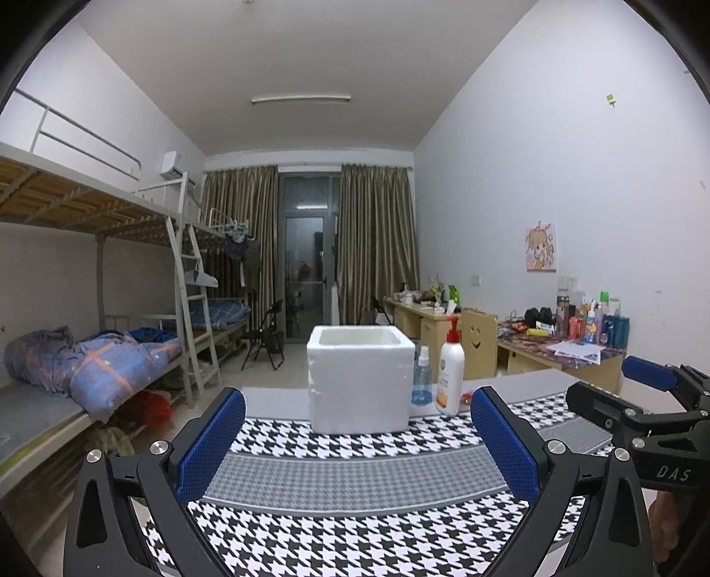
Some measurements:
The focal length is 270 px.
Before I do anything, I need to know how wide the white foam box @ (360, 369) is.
Maybe 16.9cm.
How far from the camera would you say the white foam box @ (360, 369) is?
Roughly 42.5cm.
